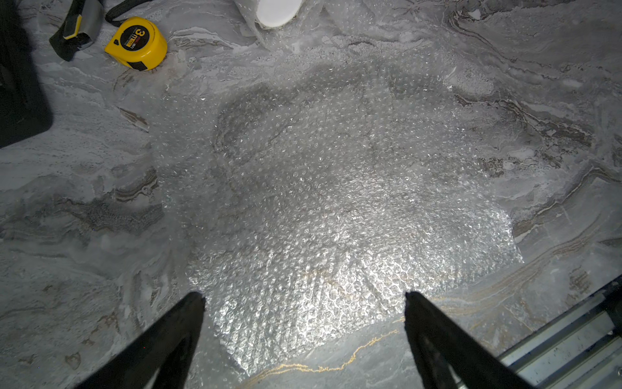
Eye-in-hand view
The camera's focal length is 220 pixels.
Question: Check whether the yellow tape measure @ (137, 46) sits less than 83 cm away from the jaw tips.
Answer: Yes.

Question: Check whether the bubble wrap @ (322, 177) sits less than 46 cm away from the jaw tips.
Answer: Yes.

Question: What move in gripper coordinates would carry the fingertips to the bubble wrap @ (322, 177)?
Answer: 2.0 cm to the right, 2.8 cm down, 18.9 cm forward.

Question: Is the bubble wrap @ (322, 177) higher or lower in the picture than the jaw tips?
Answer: Higher.

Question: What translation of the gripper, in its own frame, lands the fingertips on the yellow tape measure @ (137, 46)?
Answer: 20.7 cm to the left, 11.0 cm up, 24.5 cm forward.

